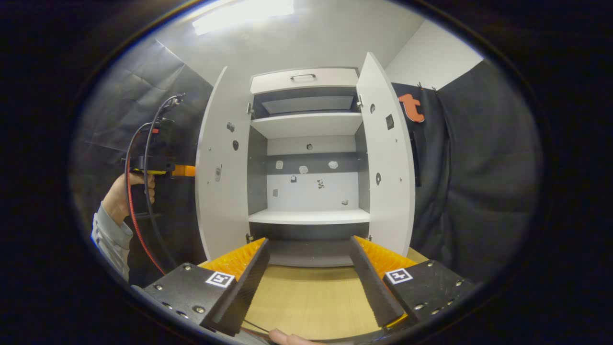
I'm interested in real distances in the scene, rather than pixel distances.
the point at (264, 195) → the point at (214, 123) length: 53.1 cm
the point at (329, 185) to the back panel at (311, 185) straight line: 9.6 cm
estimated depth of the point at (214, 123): 33.5 cm
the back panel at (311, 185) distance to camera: 82.8 cm
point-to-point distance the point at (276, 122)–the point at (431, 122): 105.2 cm
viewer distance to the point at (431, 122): 77.0 cm
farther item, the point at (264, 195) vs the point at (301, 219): the point at (264, 195)
